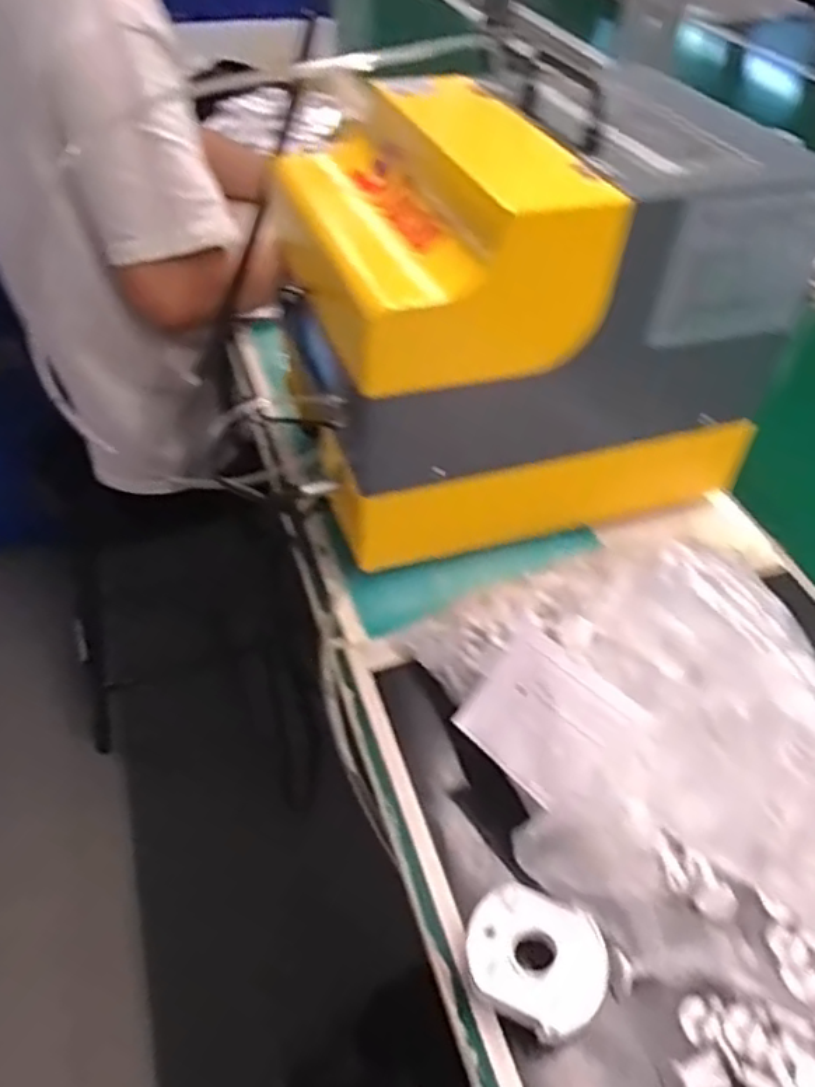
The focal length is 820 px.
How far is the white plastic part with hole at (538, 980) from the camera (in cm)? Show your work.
Edge pixels: (472, 912), (602, 1005)
Actual size ≈ 8.5 cm
Size in the image = √((602 - 472)² + (1005 - 912)²) = 160 px
Depth = focal length × actual size / size in the image = 820 × 8.5 / 160 = 43.6 cm
